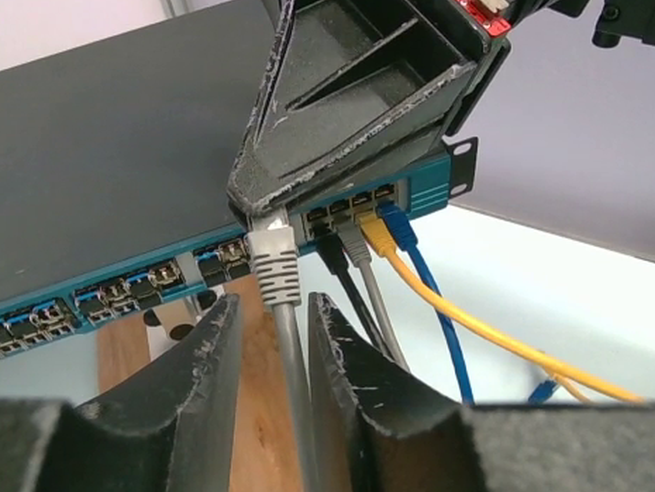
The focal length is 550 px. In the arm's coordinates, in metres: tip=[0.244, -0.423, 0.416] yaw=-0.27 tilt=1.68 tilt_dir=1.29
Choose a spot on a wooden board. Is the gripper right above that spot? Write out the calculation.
Wooden board: at (266, 478)
Spot straight below the gripper: (275, 318)
Gap right in the picture ≈ -0.080 m
Gap up in the picture ≈ 0.117 m (measured in the arm's xy plane; from this camera angle, the point appears below the landing spot)
Picture right, in the arm's axes = (cos(yaw), sin(yaw)) = (cos(-0.27), sin(-0.27)) = (0.964, -0.267)
Picture up, in the arm's axes = (-sin(yaw), cos(yaw)) = (0.267, 0.964)
Move = gap right × picture right + gap up × picture up = -0.080 × (0.964, -0.267) + 0.117 × (0.267, 0.964) = (-0.046, 0.134) m
Goal = tip + move = (0.244, -0.423) + (-0.046, 0.134) = (0.198, -0.289) m
Length of the move = √((-0.046)² + 0.134²) = 0.142 m
Lined up (within 0.02 m)? 0.142 ≥ 0.02, so no
